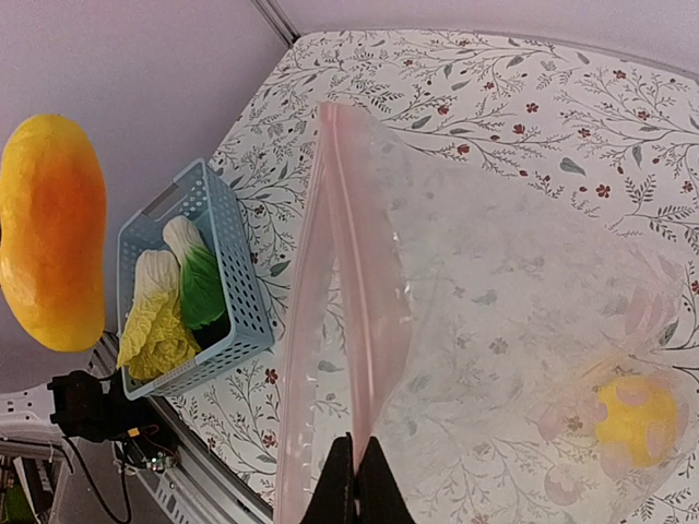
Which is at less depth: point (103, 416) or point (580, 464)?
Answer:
point (580, 464)
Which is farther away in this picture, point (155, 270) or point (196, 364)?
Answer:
point (155, 270)
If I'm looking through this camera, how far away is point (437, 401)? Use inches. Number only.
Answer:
13
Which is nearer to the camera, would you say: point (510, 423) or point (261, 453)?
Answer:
point (510, 423)
